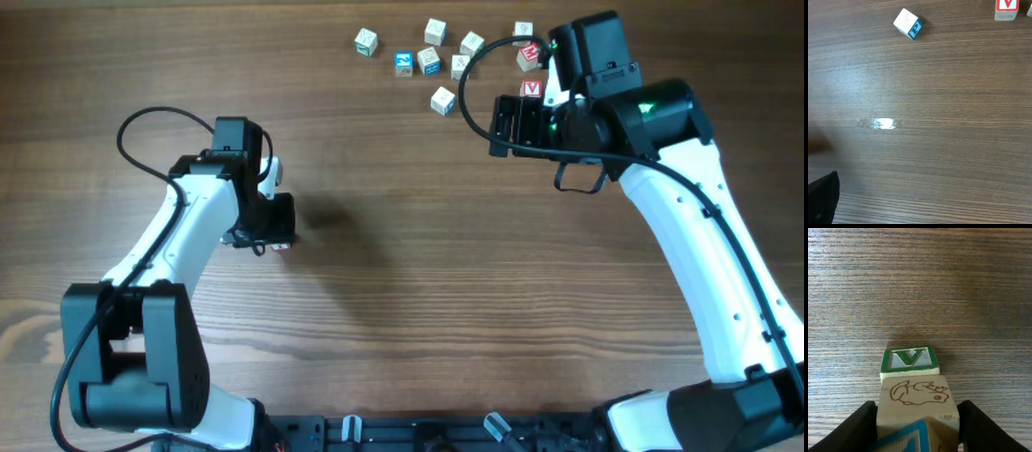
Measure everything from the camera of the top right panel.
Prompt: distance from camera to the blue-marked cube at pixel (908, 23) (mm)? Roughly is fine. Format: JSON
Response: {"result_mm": 314}

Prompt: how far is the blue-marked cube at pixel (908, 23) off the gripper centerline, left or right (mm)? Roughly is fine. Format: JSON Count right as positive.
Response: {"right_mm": -45}

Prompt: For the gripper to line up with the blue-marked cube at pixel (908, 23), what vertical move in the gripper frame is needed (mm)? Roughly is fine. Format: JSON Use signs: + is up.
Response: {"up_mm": 66}

